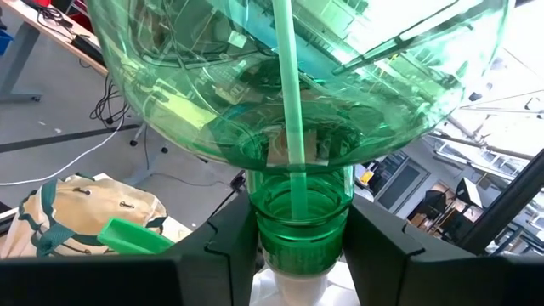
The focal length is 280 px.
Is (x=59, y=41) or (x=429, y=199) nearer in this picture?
(x=59, y=41)

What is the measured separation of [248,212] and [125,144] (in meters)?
3.06

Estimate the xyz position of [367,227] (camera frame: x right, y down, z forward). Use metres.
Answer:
(0.026, 0.020, 0.076)

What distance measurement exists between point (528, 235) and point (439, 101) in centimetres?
627.8

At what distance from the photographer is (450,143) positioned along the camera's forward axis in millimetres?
4666

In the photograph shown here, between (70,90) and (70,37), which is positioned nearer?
(70,37)

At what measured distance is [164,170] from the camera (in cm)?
282.4

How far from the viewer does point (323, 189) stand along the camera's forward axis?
8.6 centimetres

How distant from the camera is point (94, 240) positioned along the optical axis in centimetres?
37.9

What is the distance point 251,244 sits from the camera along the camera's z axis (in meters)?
0.09

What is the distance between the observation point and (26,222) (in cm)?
37.5

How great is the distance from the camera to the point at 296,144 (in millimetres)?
71

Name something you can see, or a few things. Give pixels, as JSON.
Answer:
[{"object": "bulb", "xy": [297, 76]}]

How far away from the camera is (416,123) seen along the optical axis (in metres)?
0.07

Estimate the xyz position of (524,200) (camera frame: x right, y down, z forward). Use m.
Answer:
(0.472, 0.085, 0.514)

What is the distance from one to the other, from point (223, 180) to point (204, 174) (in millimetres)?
329

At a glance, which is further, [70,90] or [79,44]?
[70,90]

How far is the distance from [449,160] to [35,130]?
5.50 m
